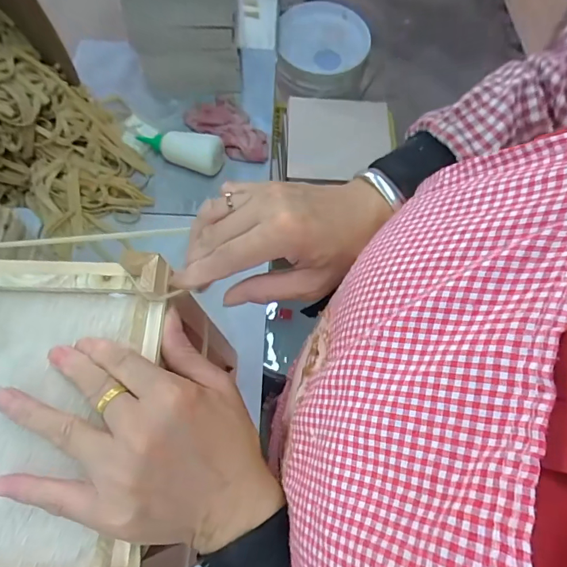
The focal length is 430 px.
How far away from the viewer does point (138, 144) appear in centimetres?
76.4

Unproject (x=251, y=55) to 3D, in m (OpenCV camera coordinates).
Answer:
(-0.065, -0.464, 0.868)

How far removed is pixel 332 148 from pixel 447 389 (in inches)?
26.95

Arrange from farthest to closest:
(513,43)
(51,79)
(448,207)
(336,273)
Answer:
(513,43) > (51,79) > (336,273) > (448,207)

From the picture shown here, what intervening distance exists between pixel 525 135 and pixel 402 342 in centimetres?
21.6

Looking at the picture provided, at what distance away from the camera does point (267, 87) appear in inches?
33.57

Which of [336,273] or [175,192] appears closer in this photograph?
[336,273]

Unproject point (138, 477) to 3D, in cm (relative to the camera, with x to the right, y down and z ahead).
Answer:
(-7.4, 10.0, 21.9)

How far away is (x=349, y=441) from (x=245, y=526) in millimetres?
117

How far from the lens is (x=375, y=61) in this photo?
5.437ft

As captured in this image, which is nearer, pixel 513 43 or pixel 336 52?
pixel 336 52

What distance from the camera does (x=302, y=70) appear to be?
1312mm

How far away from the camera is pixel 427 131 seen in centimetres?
30.4

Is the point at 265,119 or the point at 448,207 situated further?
the point at 265,119

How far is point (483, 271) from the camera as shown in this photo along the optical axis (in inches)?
5.97

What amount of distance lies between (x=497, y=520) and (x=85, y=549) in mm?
224

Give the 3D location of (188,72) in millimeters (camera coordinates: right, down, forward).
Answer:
(-173, -384, 776)

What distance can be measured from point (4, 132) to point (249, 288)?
1.995 ft

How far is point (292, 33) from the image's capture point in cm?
131.4

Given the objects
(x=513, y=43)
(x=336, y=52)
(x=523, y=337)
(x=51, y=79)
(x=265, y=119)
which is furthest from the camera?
(x=513, y=43)

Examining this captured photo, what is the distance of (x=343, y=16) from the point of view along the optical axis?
139.5 cm

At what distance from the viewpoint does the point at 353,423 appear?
0.527 feet

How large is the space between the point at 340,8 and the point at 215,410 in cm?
153.0
